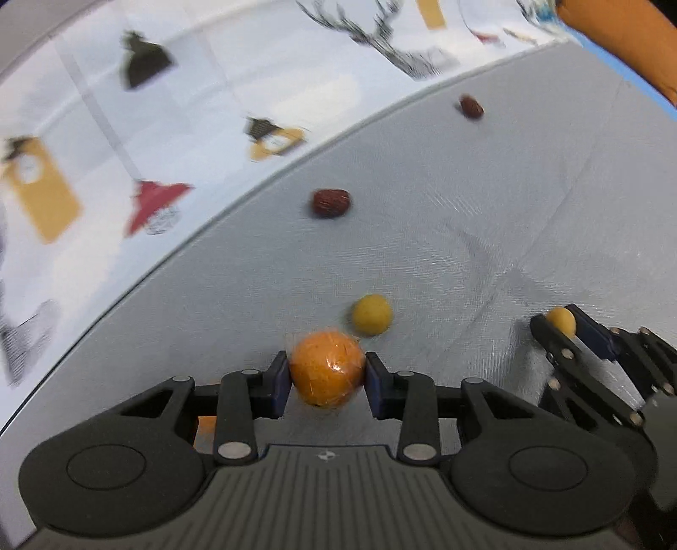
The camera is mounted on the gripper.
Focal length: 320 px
Prompt: quick q: the spot at pixel (494, 151) under 190 mm from the cam?
Response: no

Prompt: I'd like the distance from the camera to the spot at pixel (337, 86). Use mm.
Response: ~322 mm

Prompt: Estimate the camera's range to the spot at pixel (215, 127). Use mm.
Response: ~290 mm

Prompt: Where along the depth axis is the spot at pixel (225, 214), counting from the camera in mm?
Response: ~257 mm

